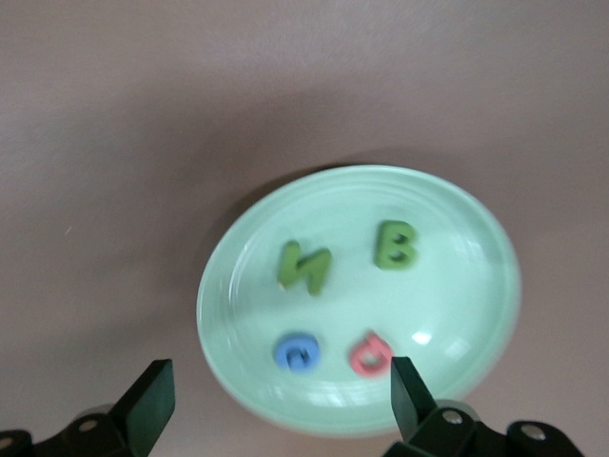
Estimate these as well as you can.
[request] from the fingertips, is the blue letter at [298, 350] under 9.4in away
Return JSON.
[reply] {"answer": true}
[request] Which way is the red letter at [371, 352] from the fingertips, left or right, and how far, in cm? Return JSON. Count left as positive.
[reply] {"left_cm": -5.8}
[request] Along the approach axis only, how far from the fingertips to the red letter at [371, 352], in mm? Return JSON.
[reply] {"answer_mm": 93}
